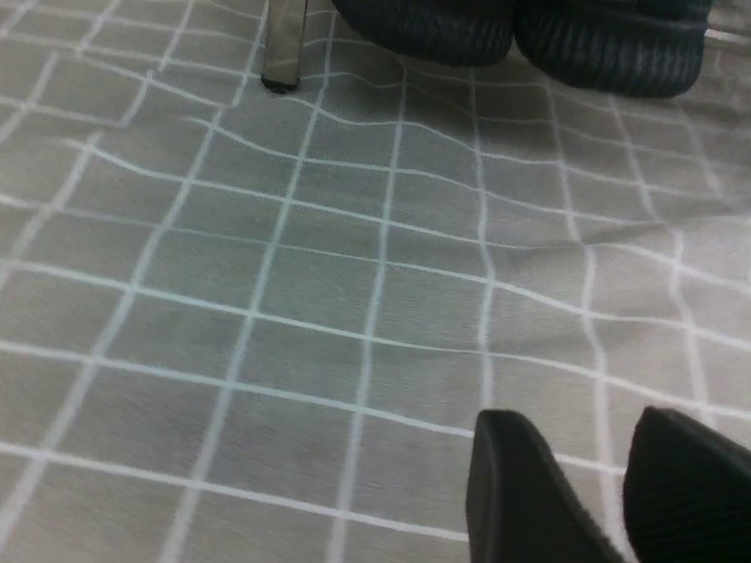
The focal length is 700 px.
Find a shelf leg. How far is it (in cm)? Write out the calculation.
Pixel: (285, 47)
Edges: (263, 44), (302, 47)
Size in the image = sqrt((302 - 263)^2 + (47 - 44)^2) = 39 px
True size ≈ 2.1 cm
Distance = focal length * true size / size in the image = 700 * 2.1 / 39 = 37.7 cm
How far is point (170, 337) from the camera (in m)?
0.261
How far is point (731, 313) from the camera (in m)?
0.326
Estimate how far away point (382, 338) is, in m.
0.278
